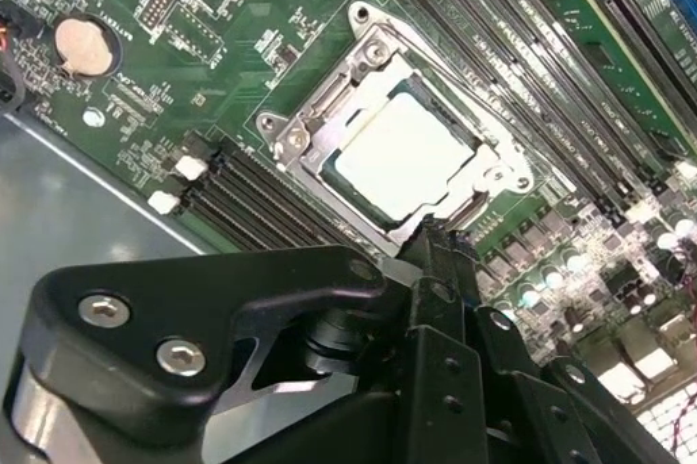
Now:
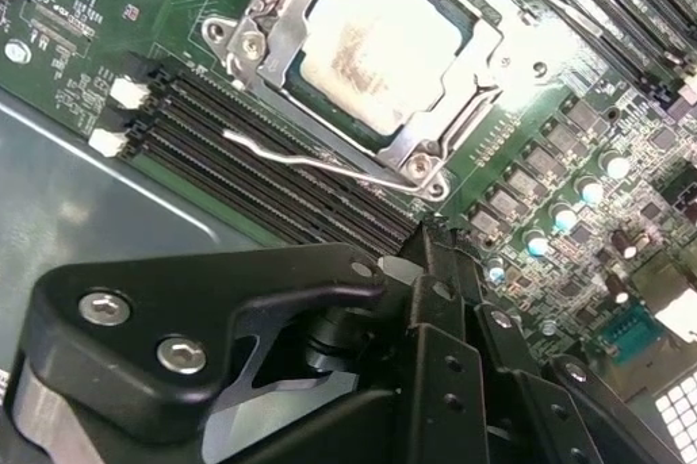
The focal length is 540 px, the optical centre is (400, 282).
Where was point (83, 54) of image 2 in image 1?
[149, 125]
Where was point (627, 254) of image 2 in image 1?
[575, 329]
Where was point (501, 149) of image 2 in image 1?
[485, 237]
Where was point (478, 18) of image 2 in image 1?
[481, 141]
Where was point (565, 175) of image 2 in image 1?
[533, 262]
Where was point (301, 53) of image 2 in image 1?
[337, 151]
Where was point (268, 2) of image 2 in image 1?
[317, 110]
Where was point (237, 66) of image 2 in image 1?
[281, 152]
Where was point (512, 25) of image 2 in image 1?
[506, 148]
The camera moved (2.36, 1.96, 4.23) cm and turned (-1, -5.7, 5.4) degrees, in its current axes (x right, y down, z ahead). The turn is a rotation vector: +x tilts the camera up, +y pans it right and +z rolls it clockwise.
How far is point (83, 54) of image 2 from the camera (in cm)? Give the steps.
In image 1: (149, 125)
Lens distortion: small
Corrected for the turn = (149, 125) rotated by (1, 5.7, -5.4) degrees = (197, 142)
Disparity in x = 197 - 83 = 114 px
Pixels from centre = 197 - 400 = -203 px
Depth = (focal length * move right - pixels from centre * move ahead) / disparity = (540 * 2.36 - (-203) * 4.23) / 114 = (1274.4 - (-858.69)) / 114 = 2133.09 / 114 = 18.7 cm
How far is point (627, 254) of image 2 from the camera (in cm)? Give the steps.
In image 1: (575, 329)
Lens distortion: small
Corrected for the turn = (575, 329) rotated by (1, 5.7, -5.4) degrees = (640, 301)
Disparity in y = 301 - 254 = 47 px
Pixels from centre = 301 - 282 = 19 px
Depth = (focal length * move down - pixels from centre * move ahead) / disparity = (540 * 1.96 - 19 * 4.23) / 47 = (1058.4 - 80.37) / 47 = 978.03 / 47 = 20.8 cm
